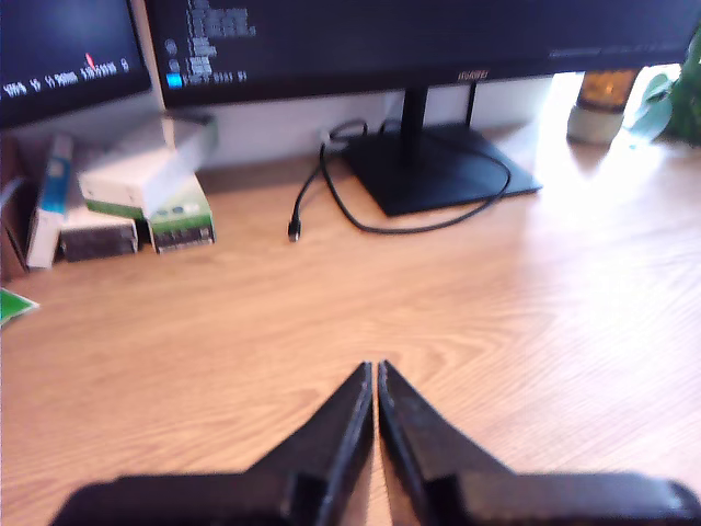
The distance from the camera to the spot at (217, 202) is 48 cm.
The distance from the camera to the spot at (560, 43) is 48 cm.
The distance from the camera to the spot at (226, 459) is 27 cm.
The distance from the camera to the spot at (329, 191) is 51 cm.
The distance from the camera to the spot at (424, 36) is 43 cm.
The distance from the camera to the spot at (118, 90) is 38 cm.
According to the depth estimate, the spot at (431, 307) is 37 cm from the camera.
